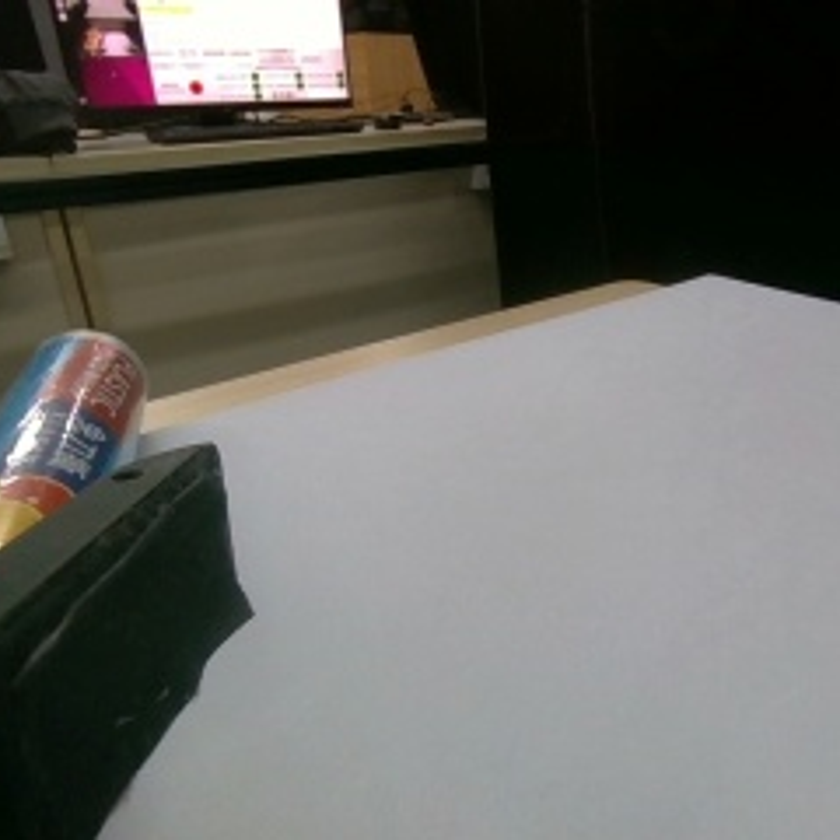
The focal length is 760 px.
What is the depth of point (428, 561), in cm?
31.1
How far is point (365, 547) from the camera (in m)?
0.320
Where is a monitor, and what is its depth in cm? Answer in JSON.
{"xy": [173, 61], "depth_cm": 174.7}
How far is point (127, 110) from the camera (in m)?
1.758
